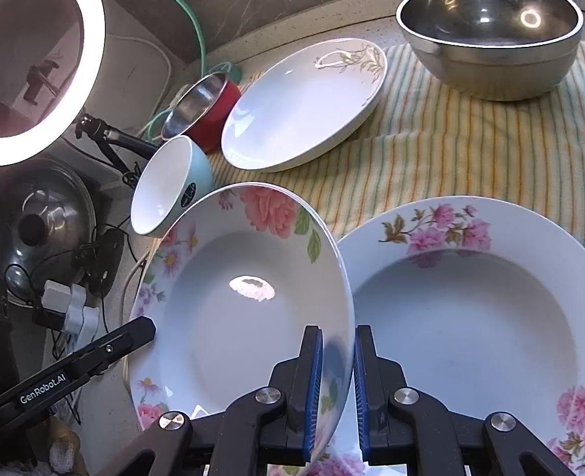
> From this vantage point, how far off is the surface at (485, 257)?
14.4 centimetres, roughly.
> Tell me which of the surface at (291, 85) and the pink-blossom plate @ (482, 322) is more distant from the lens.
the surface at (291, 85)
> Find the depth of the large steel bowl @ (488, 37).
Around 18.5 centimetres.
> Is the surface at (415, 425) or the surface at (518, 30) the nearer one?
Should be the surface at (415, 425).
